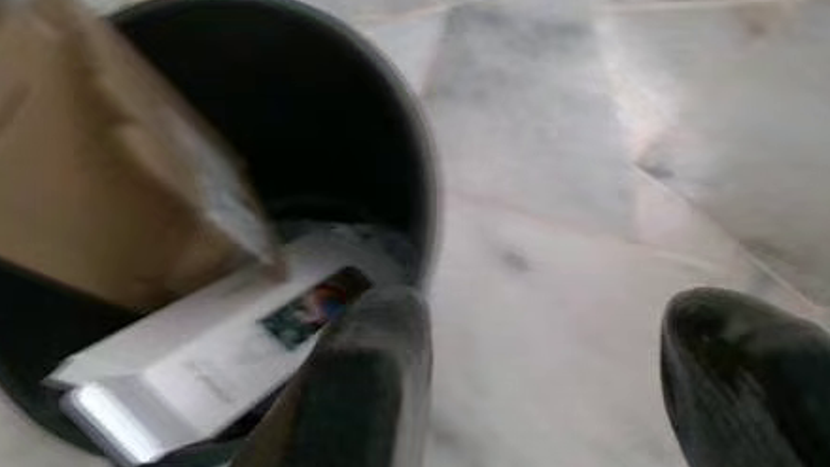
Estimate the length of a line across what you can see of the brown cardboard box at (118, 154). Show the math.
Actual span ≈ 14.9 cm
Endpoints: (33, 269), (169, 87)
Span in the image = √((169 − 33)² + (269 − 87)²) = 227 px
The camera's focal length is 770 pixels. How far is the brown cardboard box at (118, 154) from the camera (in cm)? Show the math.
Distance from the camera = focal length × actual span / span in the image = 770 × 14.9 / 227 = 50.5 cm
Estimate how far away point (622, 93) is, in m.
0.754
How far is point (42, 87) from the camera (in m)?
0.451
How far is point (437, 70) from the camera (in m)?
0.774
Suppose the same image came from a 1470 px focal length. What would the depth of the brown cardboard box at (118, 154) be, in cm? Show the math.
Distance from the camera = focal length × actual span / span in the image = 1470 × 14.9 / 227 = 96.5 cm
